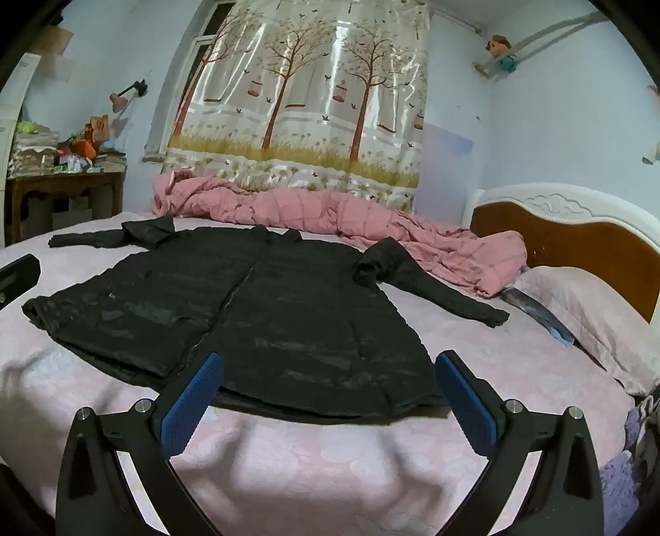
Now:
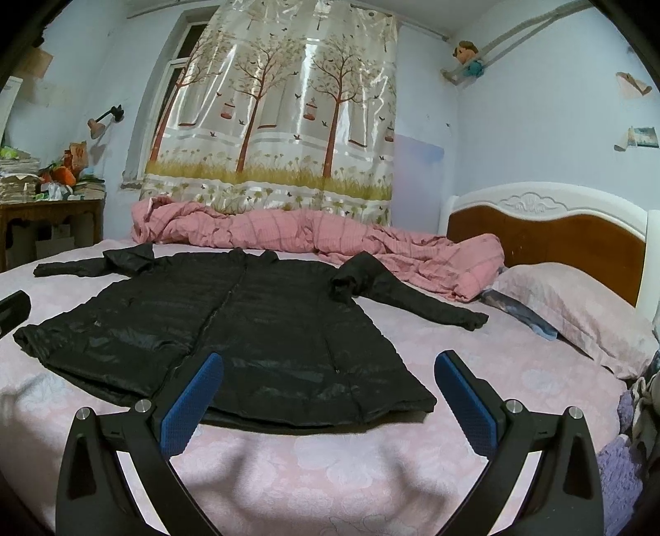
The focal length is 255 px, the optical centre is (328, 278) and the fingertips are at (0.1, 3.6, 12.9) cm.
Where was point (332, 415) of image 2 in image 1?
[360, 405]
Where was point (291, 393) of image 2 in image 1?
[316, 378]
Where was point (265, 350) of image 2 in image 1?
[289, 330]
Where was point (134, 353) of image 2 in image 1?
[149, 329]
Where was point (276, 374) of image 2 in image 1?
[301, 357]
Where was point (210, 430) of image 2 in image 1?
[228, 415]
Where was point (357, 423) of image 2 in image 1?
[386, 415]
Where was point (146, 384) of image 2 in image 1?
[161, 362]
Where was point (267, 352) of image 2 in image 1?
[291, 333]
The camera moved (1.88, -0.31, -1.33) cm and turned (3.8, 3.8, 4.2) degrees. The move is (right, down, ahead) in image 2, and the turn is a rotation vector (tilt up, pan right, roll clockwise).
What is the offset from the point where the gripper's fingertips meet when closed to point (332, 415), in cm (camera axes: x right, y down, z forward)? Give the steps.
Match in image 1: (360, 405)
Lens distortion: too large to triangulate
Estimated depth ≈ 20.4 cm
Right of the camera ≈ 0.3 cm
Down from the camera ≈ 12.3 cm
Offset = (right, down, depth) − fingertips = (0.3, 12.3, 20.4) − (0.1, 3.6, 12.9) = (0.2, 8.7, 7.5) cm
Between the fingers? no
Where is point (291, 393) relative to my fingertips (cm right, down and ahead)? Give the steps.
Match in image 1: (316, 378)
Lens distortion: too large to triangulate
Estimated depth ≈ 22.8 cm
Right of the camera ≈ -3.7 cm
Down from the camera ≈ 11.2 cm
Offset = (right, down, depth) − fingertips = (-3.7, 11.2, 22.8) − (0.1, 3.6, 12.9) = (-3.8, 7.6, 9.9) cm
Between the fingers? no
